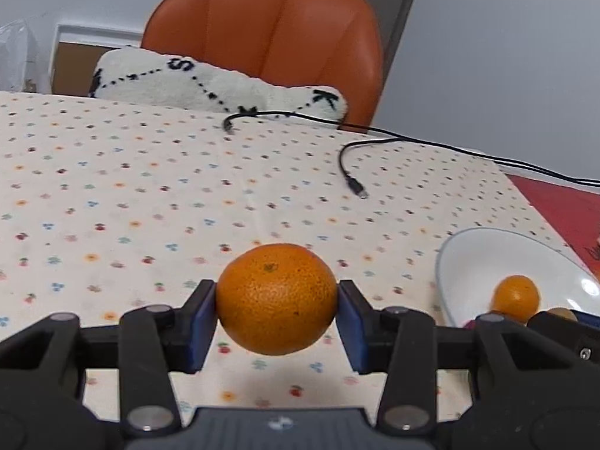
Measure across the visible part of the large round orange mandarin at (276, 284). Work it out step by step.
Real size ≈ 3.7 cm
Opposite edges: (276, 244), (276, 356)
Apparent size = 356 − 244 = 112 px
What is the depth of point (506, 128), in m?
1.16
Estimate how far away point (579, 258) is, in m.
0.43
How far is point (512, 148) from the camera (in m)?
1.14
